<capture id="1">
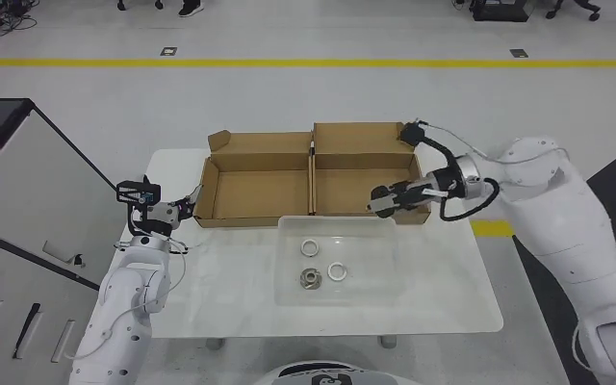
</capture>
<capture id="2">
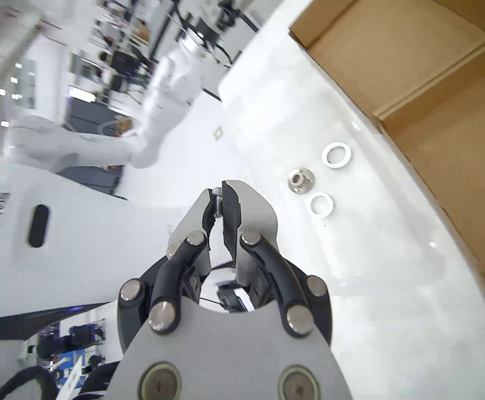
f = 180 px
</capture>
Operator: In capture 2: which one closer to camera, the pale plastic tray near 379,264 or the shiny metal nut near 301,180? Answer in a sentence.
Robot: Of the shiny metal nut near 301,180 and the pale plastic tray near 379,264, the one nearer the lens is the pale plastic tray.
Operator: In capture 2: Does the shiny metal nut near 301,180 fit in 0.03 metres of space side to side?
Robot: No.
